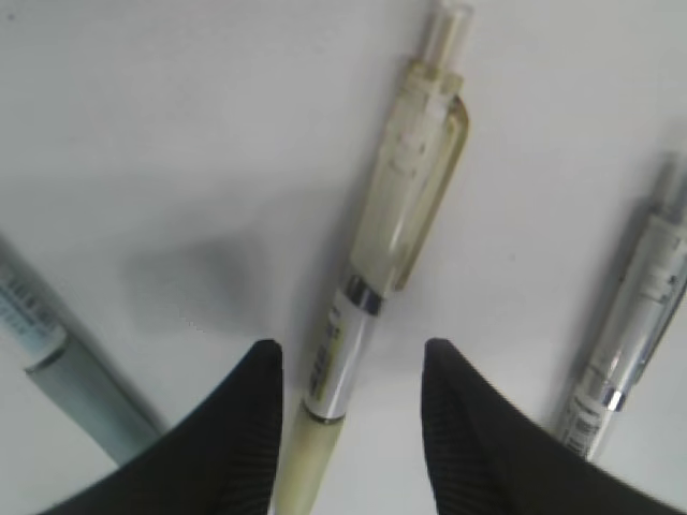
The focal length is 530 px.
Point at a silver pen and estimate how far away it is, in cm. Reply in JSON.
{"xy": [628, 334], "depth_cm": 12.2}
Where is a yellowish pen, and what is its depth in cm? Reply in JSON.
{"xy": [376, 291], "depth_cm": 11.2}
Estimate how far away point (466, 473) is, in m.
0.086
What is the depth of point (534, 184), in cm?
11.1
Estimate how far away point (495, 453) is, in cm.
7.5
